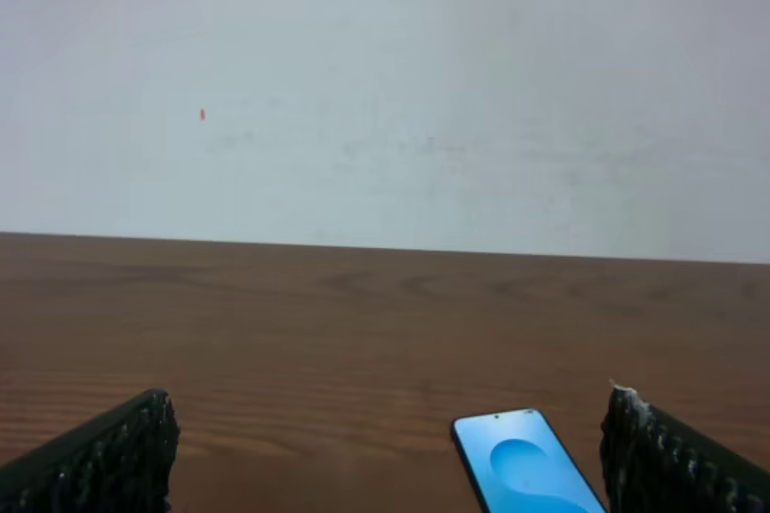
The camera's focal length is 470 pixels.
The horizontal and vertical correction to target the phone at (519, 465) is 3.3 inches right and 7.8 inches down.
Along where the gripper points, the separation between its tips and the phone at (519, 465) is 6.0 inches.
